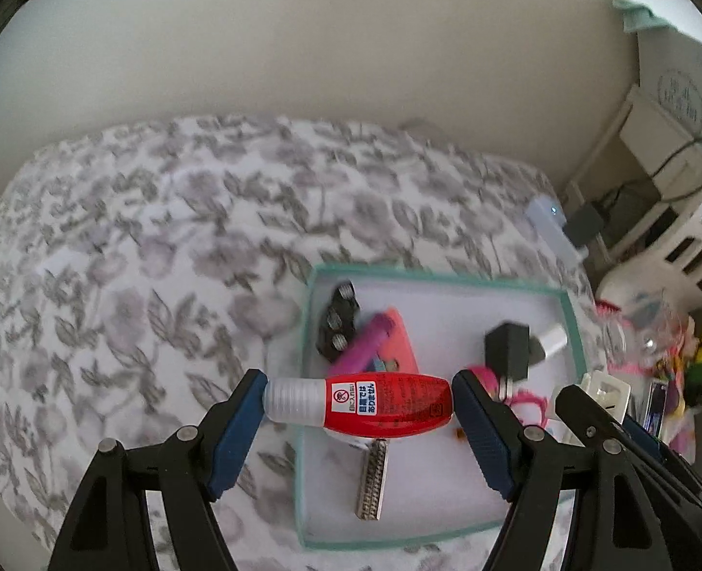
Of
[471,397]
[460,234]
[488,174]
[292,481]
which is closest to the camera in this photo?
[471,397]

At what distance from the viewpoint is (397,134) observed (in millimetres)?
434

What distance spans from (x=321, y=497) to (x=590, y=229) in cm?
43.0

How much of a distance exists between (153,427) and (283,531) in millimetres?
141

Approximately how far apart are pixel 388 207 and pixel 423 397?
27.1cm

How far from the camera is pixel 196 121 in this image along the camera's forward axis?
1.348ft

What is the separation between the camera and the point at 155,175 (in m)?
0.34

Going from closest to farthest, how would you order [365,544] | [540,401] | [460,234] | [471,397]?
1. [471,397]
2. [365,544]
3. [540,401]
4. [460,234]

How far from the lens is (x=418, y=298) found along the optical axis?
0.29m

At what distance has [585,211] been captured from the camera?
293 millimetres

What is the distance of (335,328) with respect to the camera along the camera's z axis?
231mm

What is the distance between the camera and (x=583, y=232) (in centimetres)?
30.7

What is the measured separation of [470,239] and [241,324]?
273 mm

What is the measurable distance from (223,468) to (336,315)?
0.17 m

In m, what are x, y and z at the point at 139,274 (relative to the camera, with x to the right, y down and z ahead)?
(-0.231, -0.015, 0.266)

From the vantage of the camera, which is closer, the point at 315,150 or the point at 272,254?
the point at 272,254

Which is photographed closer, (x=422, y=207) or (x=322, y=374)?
(x=322, y=374)

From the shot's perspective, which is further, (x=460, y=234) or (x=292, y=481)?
(x=460, y=234)

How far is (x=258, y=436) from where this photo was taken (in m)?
0.21

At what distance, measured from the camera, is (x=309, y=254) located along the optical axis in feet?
0.97

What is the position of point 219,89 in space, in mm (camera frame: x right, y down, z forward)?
(-233, -346, 403)

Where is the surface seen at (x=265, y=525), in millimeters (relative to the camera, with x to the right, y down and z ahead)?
(-69, 189, 172)

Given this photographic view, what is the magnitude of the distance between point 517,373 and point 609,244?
376mm
